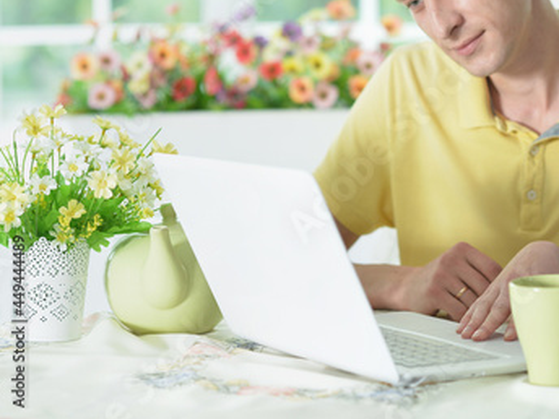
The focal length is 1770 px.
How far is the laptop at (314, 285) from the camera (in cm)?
184.5
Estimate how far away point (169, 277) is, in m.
2.036
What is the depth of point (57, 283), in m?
2.026
